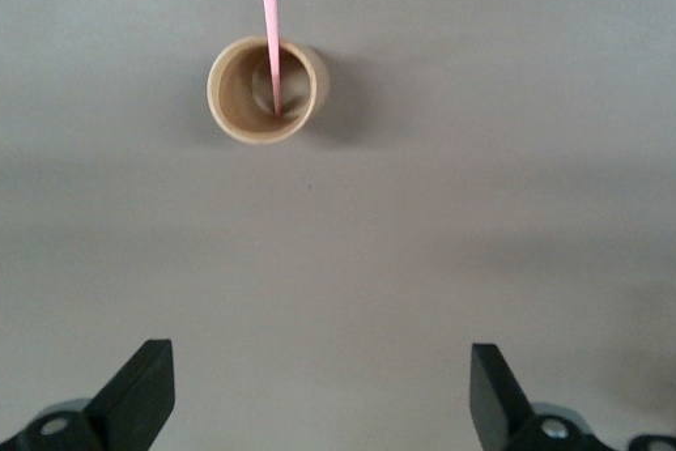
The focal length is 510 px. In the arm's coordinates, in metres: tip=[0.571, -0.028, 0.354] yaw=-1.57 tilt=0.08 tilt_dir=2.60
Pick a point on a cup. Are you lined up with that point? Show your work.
Cup: pixel (239, 86)
Going straight down, the gripper lands at: (361, 163)
Offset right in the image ~ -0.105 m
Offset up in the image ~ 0.080 m
Image right, in the arm's axes = (cos(yaw), sin(yaw)) = (cos(-1.57), sin(-1.57)) = (0.001, -1.000)
Image up, in the arm's axes = (-sin(yaw), cos(yaw)) = (1.000, 0.001)
Move = offset right * image right + offset up * image up = -0.105 * (0.001, -1.000) + 0.080 * (1.000, 0.001) = (0.080, 0.105) m
Goal = tip + move = (0.571, -0.028) + (0.080, 0.105) = (0.651, 0.077) m
Length of the move = sqrt(0.080**2 + 0.105**2) = 0.132 m
Lined up (within 0.02 m)? 0.132 >= 0.02, so no
